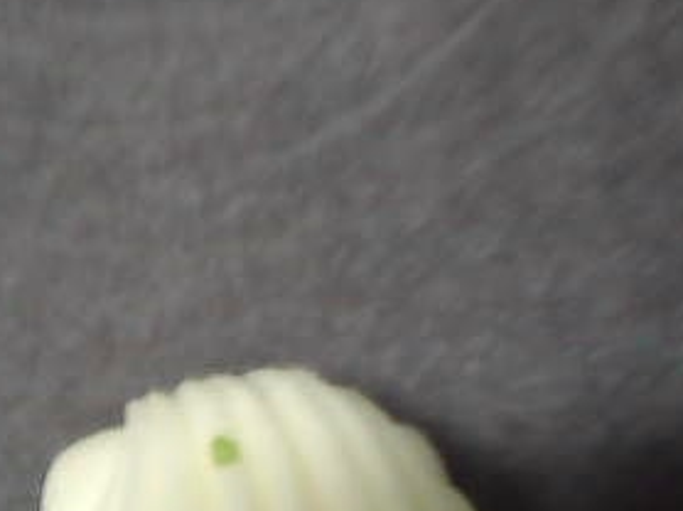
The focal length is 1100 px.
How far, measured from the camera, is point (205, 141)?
5.67 inches

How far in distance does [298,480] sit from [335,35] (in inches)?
2.44

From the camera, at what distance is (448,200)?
0.482 ft

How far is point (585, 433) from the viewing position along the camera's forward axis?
0.14 m

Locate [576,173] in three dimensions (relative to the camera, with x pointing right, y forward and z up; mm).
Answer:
(29, 149, 10)

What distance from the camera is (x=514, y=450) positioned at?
0.14 metres

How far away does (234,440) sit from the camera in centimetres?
11.7

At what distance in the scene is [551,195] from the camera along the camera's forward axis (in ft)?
0.49

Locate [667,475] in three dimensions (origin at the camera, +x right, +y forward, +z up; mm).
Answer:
(41, 145, -28)

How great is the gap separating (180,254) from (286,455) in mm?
37

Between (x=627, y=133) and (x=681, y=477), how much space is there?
4.4cm

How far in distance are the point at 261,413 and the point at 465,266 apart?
0.04 meters

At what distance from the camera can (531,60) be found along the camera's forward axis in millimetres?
151

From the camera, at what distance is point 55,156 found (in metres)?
0.14

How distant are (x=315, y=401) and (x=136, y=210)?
0.04 m

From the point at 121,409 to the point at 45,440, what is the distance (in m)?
0.01

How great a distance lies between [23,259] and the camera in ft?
0.46

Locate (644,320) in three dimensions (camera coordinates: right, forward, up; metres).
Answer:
(0.038, 0.148, -0.009)
